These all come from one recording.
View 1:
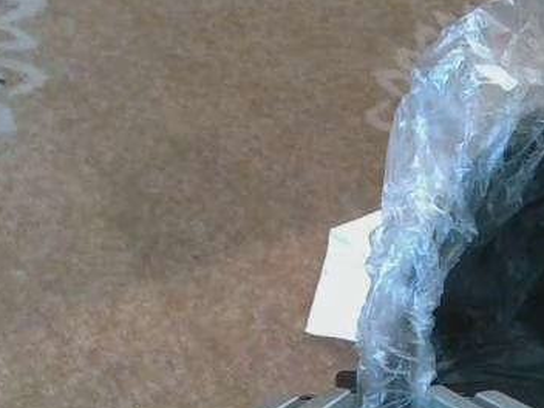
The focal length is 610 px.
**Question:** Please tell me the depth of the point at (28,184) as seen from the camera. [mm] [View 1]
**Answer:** 517 mm

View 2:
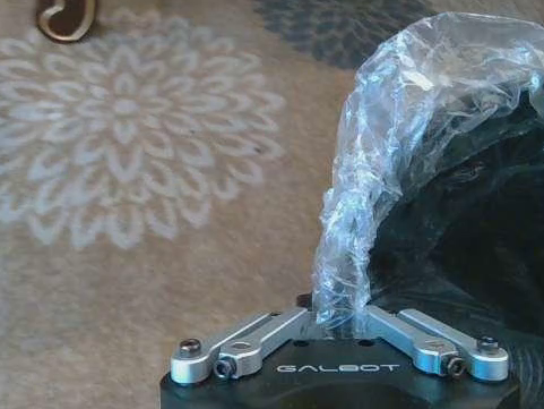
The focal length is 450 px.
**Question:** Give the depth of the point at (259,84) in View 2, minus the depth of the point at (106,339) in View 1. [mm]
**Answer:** 242 mm

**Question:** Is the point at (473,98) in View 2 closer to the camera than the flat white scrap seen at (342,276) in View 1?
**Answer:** Yes

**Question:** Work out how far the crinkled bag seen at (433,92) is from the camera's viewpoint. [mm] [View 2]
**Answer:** 155 mm

